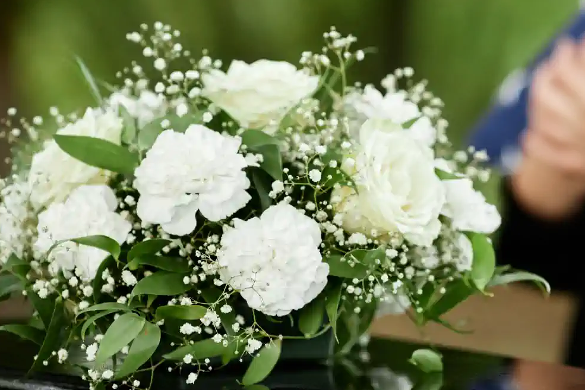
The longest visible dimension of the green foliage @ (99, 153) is 2.4 in.
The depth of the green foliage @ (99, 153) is 33.9 in.
